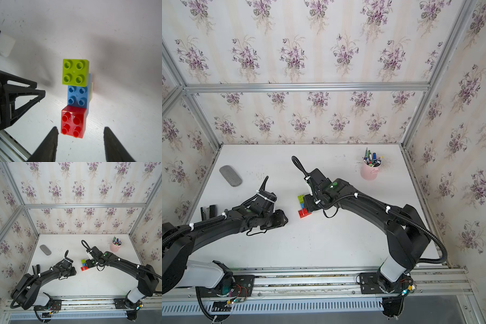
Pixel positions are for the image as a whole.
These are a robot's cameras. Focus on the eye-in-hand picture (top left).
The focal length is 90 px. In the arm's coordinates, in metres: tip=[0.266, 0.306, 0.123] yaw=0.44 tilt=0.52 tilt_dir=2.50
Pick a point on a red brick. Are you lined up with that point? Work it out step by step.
Red brick: at (73, 121)
Spot straight below the gripper: (81, 125)
Gap right in the picture ≈ -0.011 m
Gap up in the picture ≈ 0.005 m
Picture right, in the arm's axes = (cos(yaw), sin(yaw)) = (cos(0.44), sin(0.44)) = (0.905, 0.426)
Picture up, in the arm's axes = (-sin(yaw), cos(yaw)) = (-0.426, 0.905)
Move = gap right × picture right + gap up × picture up = -0.011 × (0.905, 0.426) + 0.005 × (-0.426, 0.905) = (-0.012, 0.000) m
Target = tip + move = (0.266, 0.306) + (-0.012, 0.000) = (0.254, 0.306) m
Distance to move = √((-0.012)² + 0.000²) = 0.012 m
Lined up (within 0.02 m)? 0.012 < 0.02, so yes
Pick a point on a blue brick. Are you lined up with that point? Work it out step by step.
Blue brick: at (78, 96)
Spot straight below the gripper: (81, 125)
Gap right in the picture ≈ -0.008 m
Gap up in the picture ≈ 0.029 m
Picture right, in the arm's axes = (cos(yaw), sin(yaw)) = (cos(0.44), sin(0.44)) = (0.905, 0.426)
Picture up, in the arm's axes = (-sin(yaw), cos(yaw)) = (-0.426, 0.905)
Move = gap right × picture right + gap up × picture up = -0.008 × (0.905, 0.426) + 0.029 × (-0.426, 0.905) = (-0.020, 0.023) m
Target = tip + move = (0.266, 0.306) + (-0.020, 0.023) = (0.246, 0.329) m
Distance to move = √((-0.020)² + 0.023²) = 0.030 m
Lined up (within 0.02 m)? 0.030 ≥ 0.02, so no
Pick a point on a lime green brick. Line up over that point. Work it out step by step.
Lime green brick: at (76, 72)
Spot straight below the gripper: (81, 125)
Gap right in the picture ≈ -0.007 m
Gap up in the picture ≈ 0.060 m
Picture right, in the arm's axes = (cos(yaw), sin(yaw)) = (cos(0.44), sin(0.44)) = (0.905, 0.426)
Picture up, in the arm's axes = (-sin(yaw), cos(yaw)) = (-0.426, 0.905)
Move = gap right × picture right + gap up × picture up = -0.007 × (0.905, 0.426) + 0.060 × (-0.426, 0.905) = (-0.032, 0.051) m
Target = tip + move = (0.266, 0.306) + (-0.032, 0.051) = (0.234, 0.357) m
Distance to move = √((-0.032)² + 0.051²) = 0.060 m
Lined up already (within 0.02 m)? 0.060 ≥ 0.02, so no
